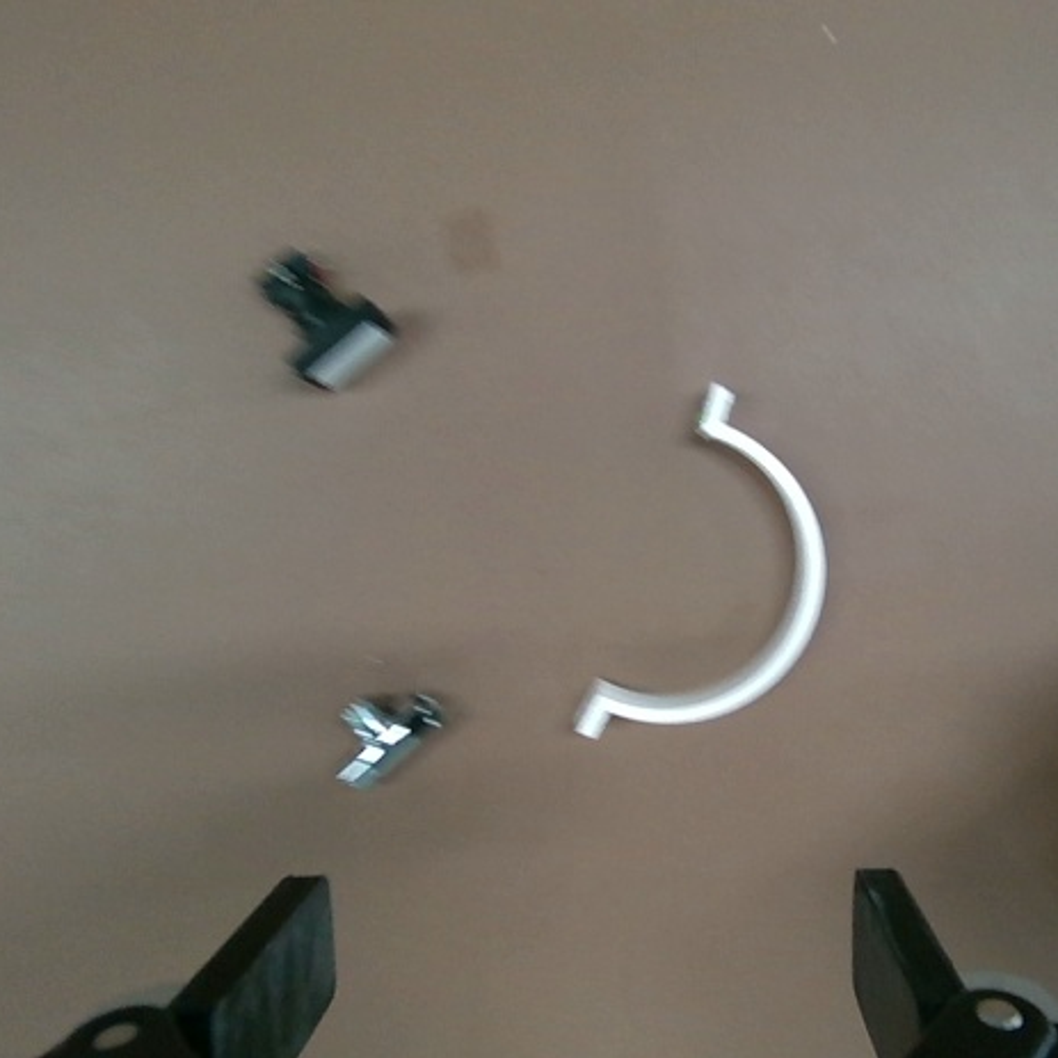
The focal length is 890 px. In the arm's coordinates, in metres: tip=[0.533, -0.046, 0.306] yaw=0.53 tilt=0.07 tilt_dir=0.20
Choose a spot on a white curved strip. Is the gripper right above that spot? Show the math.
White curved strip: pixel (608, 698)
Where the gripper would land: (596, 610)
Gap right in the picture ≈ 0.005 m
Gap up in the picture ≈ -0.045 m
Picture right, in the arm's axes = (cos(yaw), sin(yaw)) = (cos(0.53), sin(0.53)) = (0.863, 0.506)
Picture up, in the arm's axes = (-sin(yaw), cos(yaw)) = (-0.506, 0.863)
Move = gap right × picture right + gap up × picture up = 0.005 × (0.863, 0.506) + (-0.045) × (-0.506, 0.863) = (0.027, -0.036) m
New position = tip + move = (0.533, -0.046) + (0.027, -0.036) = (0.560, -0.082) m
Distance to move = √(0.027² + (-0.036)²) = 0.045 m
Lined up (within 0.02 m)? 0.045 ≥ 0.02, so no
